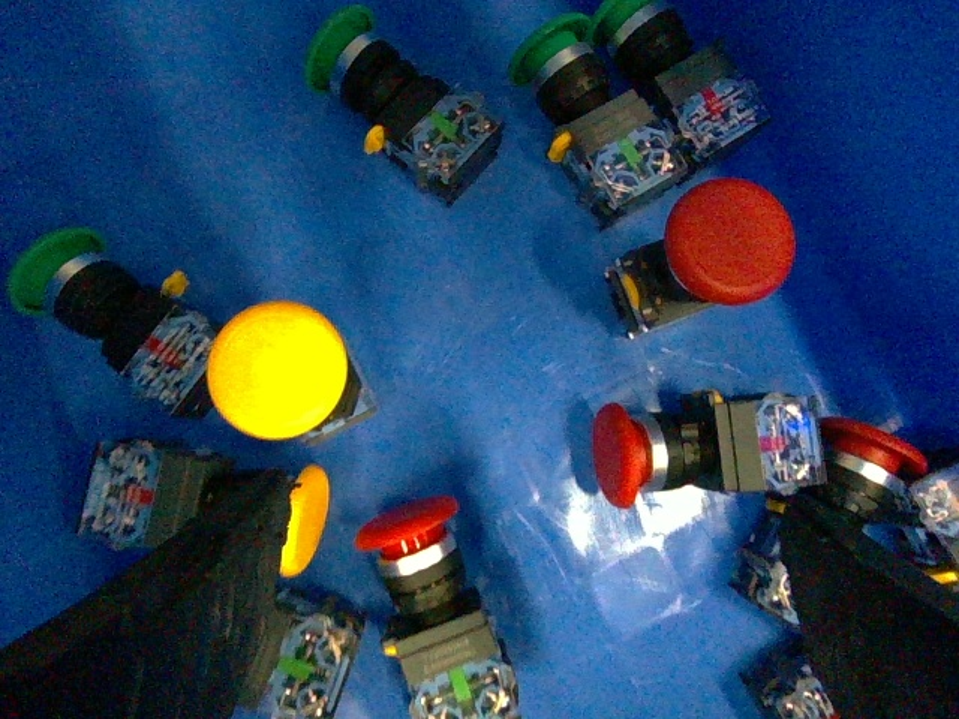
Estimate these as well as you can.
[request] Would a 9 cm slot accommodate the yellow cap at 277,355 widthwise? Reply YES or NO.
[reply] YES
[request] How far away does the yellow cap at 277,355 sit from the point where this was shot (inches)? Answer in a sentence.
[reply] In this image, the depth of the yellow cap at 277,355 is roughly 6.3 in.
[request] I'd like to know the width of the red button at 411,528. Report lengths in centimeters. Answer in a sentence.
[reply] Measured across, the red button at 411,528 comes to 1.7 cm.
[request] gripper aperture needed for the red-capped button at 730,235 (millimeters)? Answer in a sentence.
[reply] A gripper closing on the red-capped button at 730,235 needs an opening of about 37 mm.
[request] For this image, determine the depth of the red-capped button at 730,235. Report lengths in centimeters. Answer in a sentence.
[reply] The red-capped button at 730,235 appears at a camera distance of 17.1 cm.
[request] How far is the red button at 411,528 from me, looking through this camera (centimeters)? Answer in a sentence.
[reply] The distance from the camera to the red button at 411,528 is 19.8 cm.
